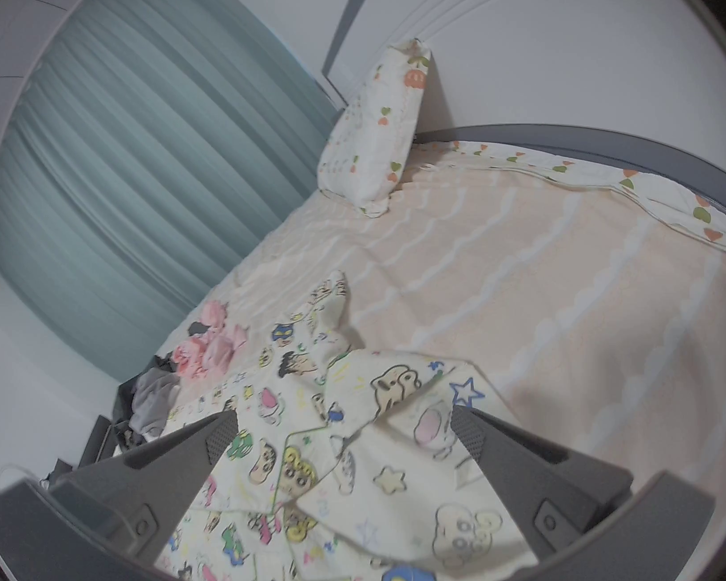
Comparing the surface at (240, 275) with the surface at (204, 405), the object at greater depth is the surface at (240, 275).
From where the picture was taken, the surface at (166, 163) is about 99.4 centimeters away.
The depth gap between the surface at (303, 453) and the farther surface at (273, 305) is 29.6 centimeters.
